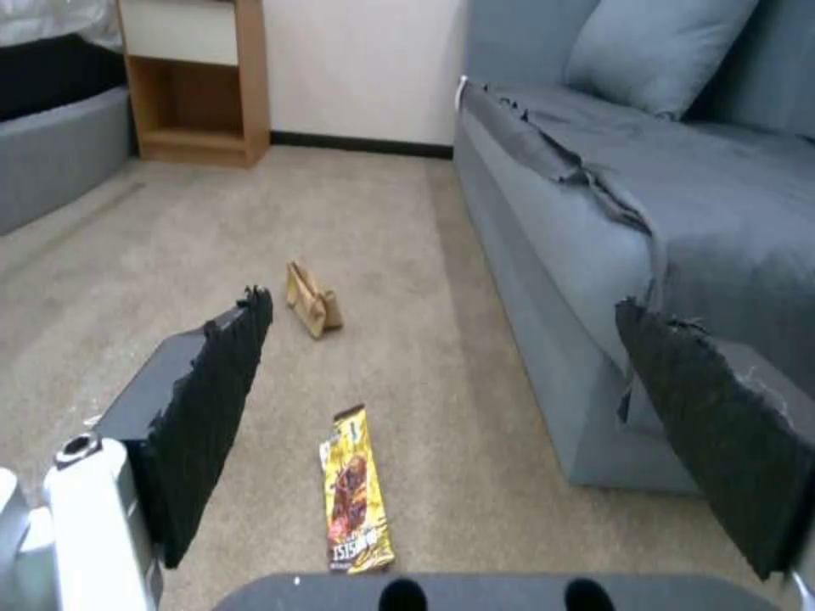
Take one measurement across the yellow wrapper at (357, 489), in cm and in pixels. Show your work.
Physical size ≈ 7.3 cm
Edge pixels: (325, 496), (379, 485)
Apparent size = √((379 - 325)² + (496 - 485)²) = 55 px
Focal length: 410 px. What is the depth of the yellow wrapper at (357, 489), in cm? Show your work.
Depth = focal length · physical size / apparent size = 410 · 7.3 / 55 = 54.4 cm
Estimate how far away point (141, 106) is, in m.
1.479
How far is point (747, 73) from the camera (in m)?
1.058
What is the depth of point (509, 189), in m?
0.851
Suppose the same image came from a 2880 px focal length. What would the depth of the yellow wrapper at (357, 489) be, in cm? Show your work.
Depth = focal length · physical size / apparent size = 2880 · 7.3 / 55 = 382.3 cm
